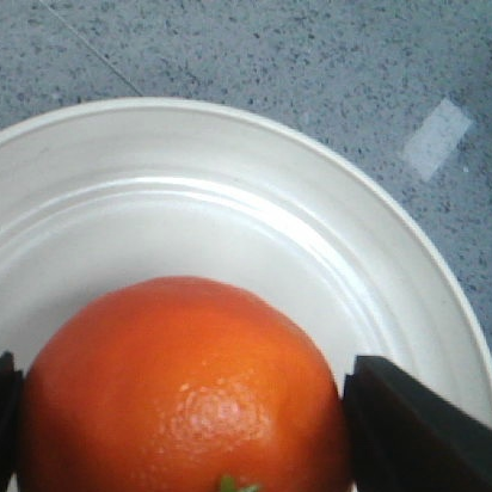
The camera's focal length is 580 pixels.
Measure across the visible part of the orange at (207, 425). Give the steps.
Real span: about 5.8 cm
Edges: (20, 425), (344, 425)
Apparent span = 344 - 20 = 324 px
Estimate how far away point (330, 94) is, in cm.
23.4
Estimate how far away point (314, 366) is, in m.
0.107
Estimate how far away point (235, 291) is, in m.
0.116
